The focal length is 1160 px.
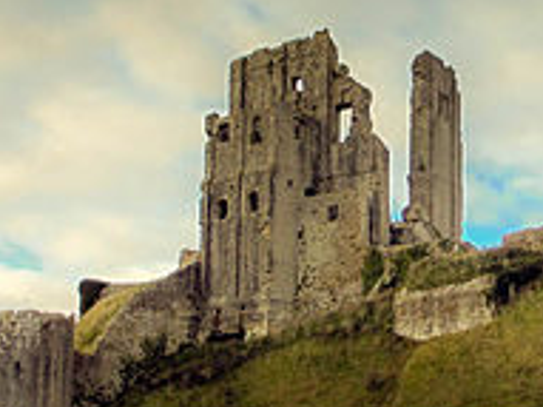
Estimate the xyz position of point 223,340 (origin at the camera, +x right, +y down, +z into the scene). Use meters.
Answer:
(-2.43, 7.03, 60.12)

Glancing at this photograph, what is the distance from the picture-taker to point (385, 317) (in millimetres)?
51769

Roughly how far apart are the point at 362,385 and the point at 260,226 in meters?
17.1

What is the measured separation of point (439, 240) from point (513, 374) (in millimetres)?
16155

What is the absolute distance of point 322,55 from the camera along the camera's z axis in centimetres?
6496

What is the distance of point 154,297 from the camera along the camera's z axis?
200 ft

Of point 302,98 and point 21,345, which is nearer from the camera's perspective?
point 21,345

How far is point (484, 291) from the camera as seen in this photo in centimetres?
4680

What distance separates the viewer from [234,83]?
219ft

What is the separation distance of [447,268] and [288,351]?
9206 millimetres

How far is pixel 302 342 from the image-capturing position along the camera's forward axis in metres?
54.6

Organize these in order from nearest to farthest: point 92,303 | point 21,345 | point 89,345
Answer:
point 21,345, point 89,345, point 92,303

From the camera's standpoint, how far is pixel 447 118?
66.7 m

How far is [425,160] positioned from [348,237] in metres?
7.94

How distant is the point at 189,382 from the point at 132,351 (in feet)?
13.5

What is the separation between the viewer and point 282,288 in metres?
60.6

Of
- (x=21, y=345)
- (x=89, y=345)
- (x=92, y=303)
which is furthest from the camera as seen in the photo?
(x=92, y=303)

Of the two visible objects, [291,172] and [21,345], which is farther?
[291,172]

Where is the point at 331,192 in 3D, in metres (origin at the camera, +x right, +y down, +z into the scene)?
(3.22, -0.60, 61.95)

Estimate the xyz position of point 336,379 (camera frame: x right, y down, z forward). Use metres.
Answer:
(2.79, 7.52, 49.22)

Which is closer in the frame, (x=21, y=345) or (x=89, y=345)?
(x=21, y=345)

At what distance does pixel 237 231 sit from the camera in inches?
2492

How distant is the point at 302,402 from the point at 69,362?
1079 centimetres
